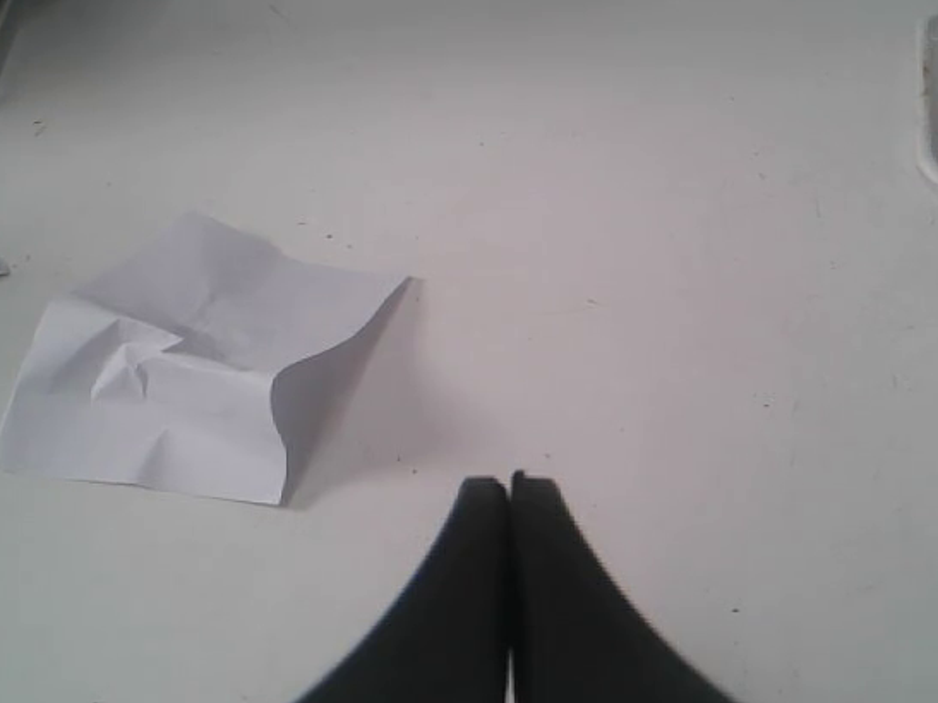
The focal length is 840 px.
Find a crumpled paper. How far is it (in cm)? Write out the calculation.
Position in the image: (194, 360)
Opposite edges: (40, 323), (327, 411)
Size in the image = sqrt((327 - 40)^2 + (411 - 323)^2) = 300 px
Real size ≈ 10.6 cm
Depth = focal length * real size / size in the image = 840 * 10.6 / 300 = 29.7 cm
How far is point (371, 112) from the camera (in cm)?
44.9
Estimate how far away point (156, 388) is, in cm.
29.0
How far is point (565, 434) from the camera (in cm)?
29.1
